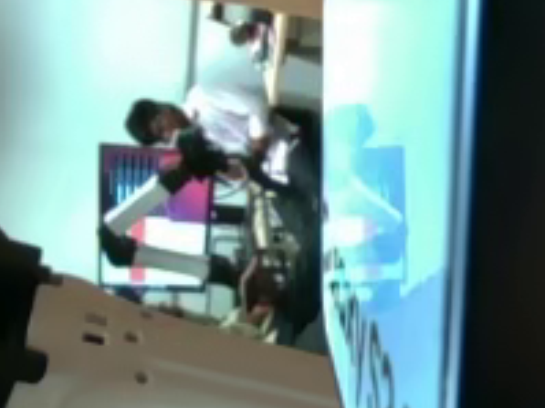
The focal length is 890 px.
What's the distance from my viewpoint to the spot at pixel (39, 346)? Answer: ~1.1 ft
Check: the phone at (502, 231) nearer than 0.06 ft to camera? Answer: No
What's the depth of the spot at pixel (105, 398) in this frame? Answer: ~1.1 ft
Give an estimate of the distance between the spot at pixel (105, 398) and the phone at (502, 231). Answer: ~1.0 ft
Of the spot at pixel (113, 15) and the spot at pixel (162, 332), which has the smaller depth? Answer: The spot at pixel (162, 332)
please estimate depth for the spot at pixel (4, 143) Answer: ~15.0 ft
